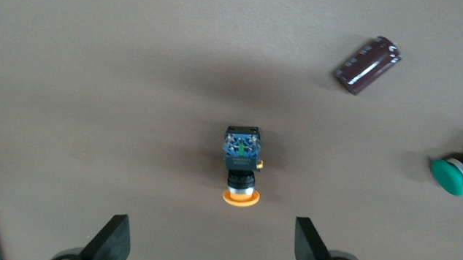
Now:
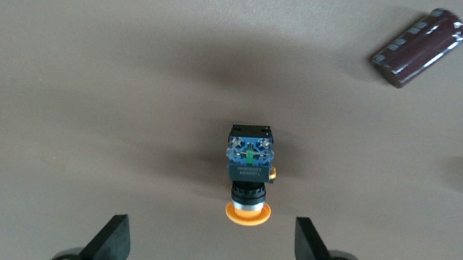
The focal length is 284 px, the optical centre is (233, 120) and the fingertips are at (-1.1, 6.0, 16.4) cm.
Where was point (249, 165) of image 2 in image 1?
[241, 156]
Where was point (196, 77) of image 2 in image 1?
[198, 88]
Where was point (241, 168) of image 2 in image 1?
[234, 159]
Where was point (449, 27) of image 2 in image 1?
[387, 50]
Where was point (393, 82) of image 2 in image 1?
[350, 91]
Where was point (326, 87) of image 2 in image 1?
[301, 95]
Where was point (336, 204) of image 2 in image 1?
[314, 191]
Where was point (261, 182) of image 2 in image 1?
[250, 171]
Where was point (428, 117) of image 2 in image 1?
[381, 119]
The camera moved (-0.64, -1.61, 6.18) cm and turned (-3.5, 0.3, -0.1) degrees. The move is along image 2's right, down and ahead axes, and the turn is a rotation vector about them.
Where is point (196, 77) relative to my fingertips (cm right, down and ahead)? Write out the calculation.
Match in image 1: (198, 88)
Lens distortion: small
Corrected for the turn = (198, 88) rotated by (3.5, -0.3, 0.1) degrees = (196, 70)
Disparity in y = 70 − 77 = -7 px, too small to triangulate
Depth by eye ≈ 23.1 cm
Right of the camera = (x − centre x) × depth ÷ focal length = (196 − 233) × 23.1 ÷ 284 = -3.0 cm
Down from the camera = (y − centre y) × depth ÷ focal length = (77 − 120) × 23.1 ÷ 284 = -3.5 cm
Offset = (right, down, depth) − fingertips = (-3.0, -3.5, 23.1) − (-1.1, 6.0, 16.4) = (-1.9, -9.5, 6.7) cm
Is that point where the fingertips would close? no
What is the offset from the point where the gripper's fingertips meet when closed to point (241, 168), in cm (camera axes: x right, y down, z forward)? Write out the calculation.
Match in image 1: (234, 159)
Lens distortion: small
Corrected for the turn = (234, 159) rotated by (3.5, -0.3, 0.1) degrees = (232, 141)
Disparity in y = 141 − 168 = -27 px
Pixels from centre = 141 − 120 = 21 px
Depth = (focal length × move down − pixels from centre × move ahead) ÷ disparity = (284 × (-1.61) − 21 × 6.18) ÷ (-27) = (-457.24 − 129.78) ÷ (-27) = -587.02 ÷ (-27) = 21.7 cm
Right of the camera = (x − centre x) × depth ÷ focal length = (241 − 233) × 21.7 ÷ 284 = 0.6 cm
Down from the camera = (y − centre y) × depth ÷ focal length = (168 − 120) × 21.7 ÷ 284 = 3.7 cm
Offset = (right, down, depth) − fingertips = (0.6, 3.7, 21.7) − (-1.1, 6.0, 16.4) = (1.7, -2.3, 5.3) cm
Is that point where the fingertips would close? no
